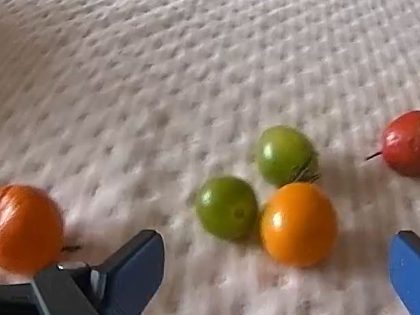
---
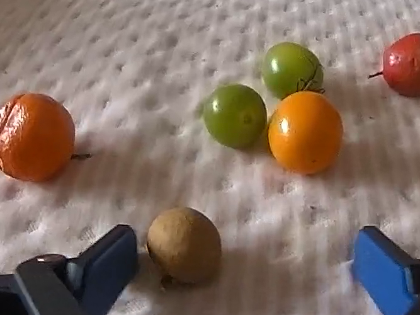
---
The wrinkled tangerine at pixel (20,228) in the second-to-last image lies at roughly 181 millimeters from the camera.
